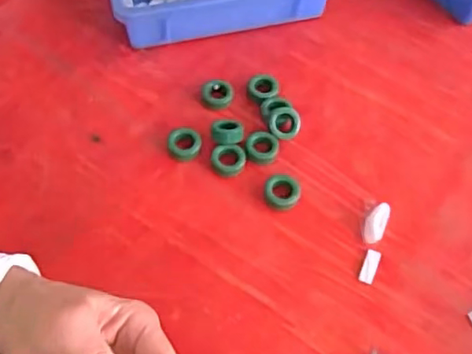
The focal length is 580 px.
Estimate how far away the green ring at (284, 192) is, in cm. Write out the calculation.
Edges: (262, 192), (300, 192)
Physical size ≈ 3.3 cm
Size in the image = 300 − 262 = 38 px
Depth = focal length × physical size / size in the image = 580 × 3.3 / 38 = 50.4 cm
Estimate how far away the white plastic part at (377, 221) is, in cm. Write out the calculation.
Edges: (383, 202), (368, 245)
Physical size ≈ 3.9 cm
Size in the image = √((383 − 368)² + (245 − 202)²) = 46 px
Depth = focal length × physical size / size in the image = 580 × 3.9 / 46 = 49.2 cm
